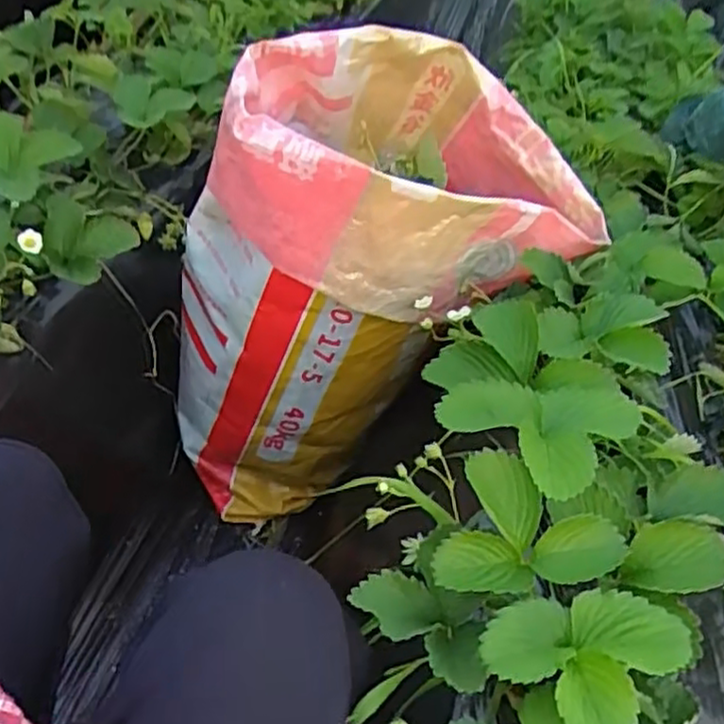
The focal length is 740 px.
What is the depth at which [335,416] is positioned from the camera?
0.972m

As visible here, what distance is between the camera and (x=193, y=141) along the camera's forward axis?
1198 millimetres

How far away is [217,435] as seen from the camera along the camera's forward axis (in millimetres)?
1019

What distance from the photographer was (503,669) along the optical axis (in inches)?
17.01

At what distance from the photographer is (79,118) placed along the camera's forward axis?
1032 mm

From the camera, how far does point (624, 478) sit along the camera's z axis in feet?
1.908

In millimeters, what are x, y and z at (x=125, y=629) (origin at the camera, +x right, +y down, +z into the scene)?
(-292, 329, 910)

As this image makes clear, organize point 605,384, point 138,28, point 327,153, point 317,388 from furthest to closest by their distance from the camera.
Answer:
1. point 138,28
2. point 317,388
3. point 327,153
4. point 605,384

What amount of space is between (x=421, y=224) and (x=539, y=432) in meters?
0.279

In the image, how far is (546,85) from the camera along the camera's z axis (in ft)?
4.782

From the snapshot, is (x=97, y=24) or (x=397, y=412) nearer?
(x=397, y=412)

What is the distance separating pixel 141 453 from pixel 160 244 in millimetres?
304

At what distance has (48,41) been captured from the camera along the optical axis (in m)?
1.178

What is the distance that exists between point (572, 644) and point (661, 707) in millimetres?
71

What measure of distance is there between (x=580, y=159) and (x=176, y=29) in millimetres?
773

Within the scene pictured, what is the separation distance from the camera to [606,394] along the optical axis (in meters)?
0.578

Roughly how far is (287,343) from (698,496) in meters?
0.475

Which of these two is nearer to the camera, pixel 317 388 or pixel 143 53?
pixel 317 388

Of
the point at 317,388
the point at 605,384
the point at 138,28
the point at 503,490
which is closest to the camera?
the point at 503,490

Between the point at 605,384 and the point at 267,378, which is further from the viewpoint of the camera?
the point at 267,378

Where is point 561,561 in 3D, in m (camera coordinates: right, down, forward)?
(0.135, 0.135, 0.501)

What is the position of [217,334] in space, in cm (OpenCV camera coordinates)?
(-17.9, -3.4, 91.5)

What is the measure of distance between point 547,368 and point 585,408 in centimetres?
9.9
